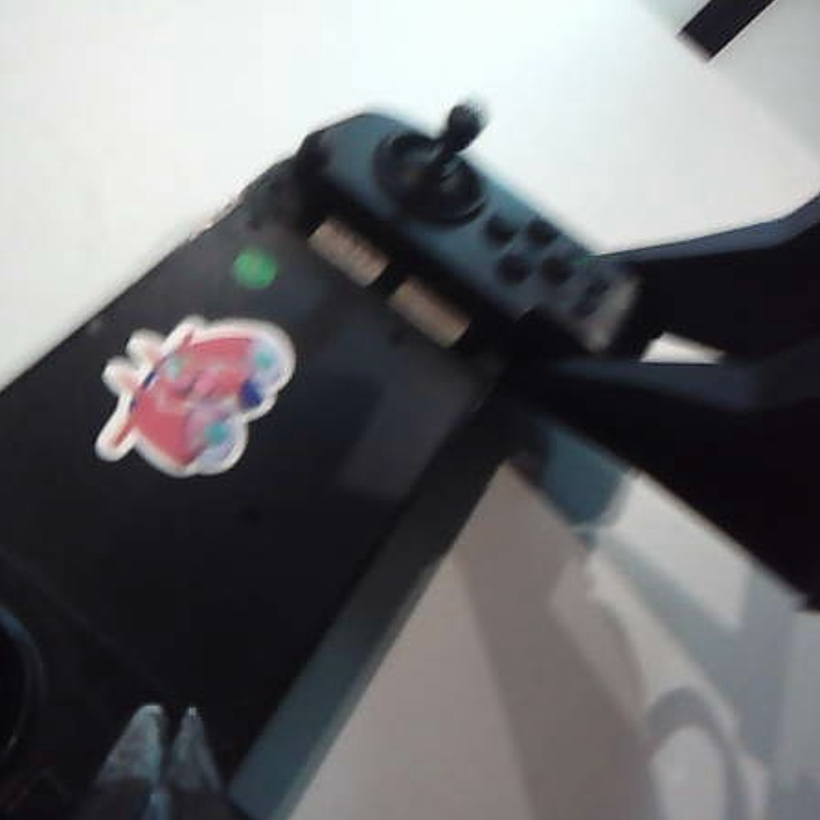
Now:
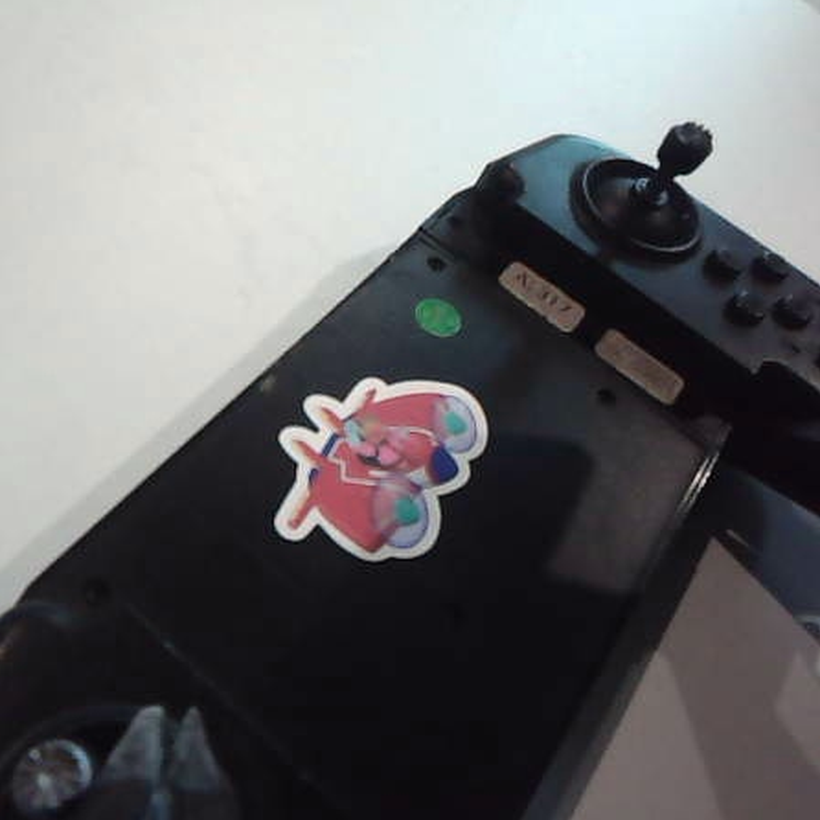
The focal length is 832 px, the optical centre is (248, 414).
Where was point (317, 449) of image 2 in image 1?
[137, 383]
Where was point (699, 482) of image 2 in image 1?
[473, 409]
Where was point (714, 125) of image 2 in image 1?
[534, 105]
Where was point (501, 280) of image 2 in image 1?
[310, 239]
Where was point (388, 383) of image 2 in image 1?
[206, 327]
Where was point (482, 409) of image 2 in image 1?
[289, 348]
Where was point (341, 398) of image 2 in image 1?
[161, 339]
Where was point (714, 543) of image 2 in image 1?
[501, 469]
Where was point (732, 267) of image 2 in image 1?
[507, 229]
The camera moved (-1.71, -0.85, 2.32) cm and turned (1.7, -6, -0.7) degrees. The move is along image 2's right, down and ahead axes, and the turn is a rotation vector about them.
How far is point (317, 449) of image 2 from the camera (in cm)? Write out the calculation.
Same point in image 1: (137, 383)
Lens distortion: small
With the camera's turn undone = (137, 383) rotated by (-1.7, 6, 0.7) degrees = (225, 407)
Parallax in x = 225 - 317 = -92 px
Pixels from centre = 225 - 248 = -23 px
Depth = (focal length * move right - pixels from centre * move ahead) / parallax = (832 * (-1.71) - (-23) * 2.32) / (-92) = (-1422.72 - (-53.36)) / (-92) = -1369.36 / (-92) = 14.9 cm
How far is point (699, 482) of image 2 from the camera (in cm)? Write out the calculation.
Same point in image 1: (473, 409)
Lens distortion: small
With the camera's turn undone = (473, 409) rotated by (-1.7, 6, 0.7) degrees = (570, 437)
Parallax in x = 570 - 699 = -129 px
Pixels from centre = 570 - 248 = 322 px
Depth = (focal length * move right - pixels from centre * move ahead) / parallax = (832 * (-1.71) - 322 * 2.32) / (-129) = (-1422.72 - 747.04) / (-129) = -2169.76 / (-129) = 16.8 cm
